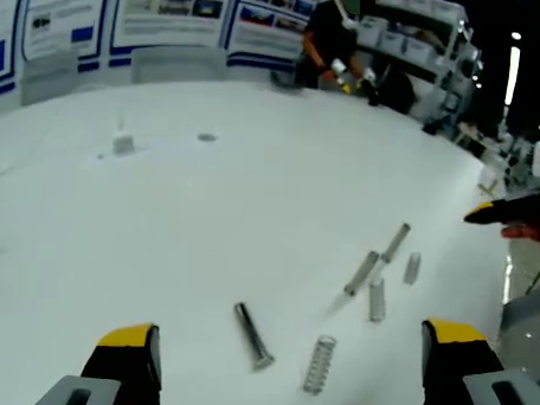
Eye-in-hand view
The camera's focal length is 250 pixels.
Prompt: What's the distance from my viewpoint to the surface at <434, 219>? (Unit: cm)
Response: 41.5 cm

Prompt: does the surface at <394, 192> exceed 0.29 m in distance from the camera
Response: yes

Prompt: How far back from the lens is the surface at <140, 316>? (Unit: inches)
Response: 7.0 in

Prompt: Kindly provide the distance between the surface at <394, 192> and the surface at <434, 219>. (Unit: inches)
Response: 3.9 in

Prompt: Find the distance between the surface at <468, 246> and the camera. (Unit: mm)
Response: 363 mm

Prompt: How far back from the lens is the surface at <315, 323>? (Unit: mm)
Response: 209 mm

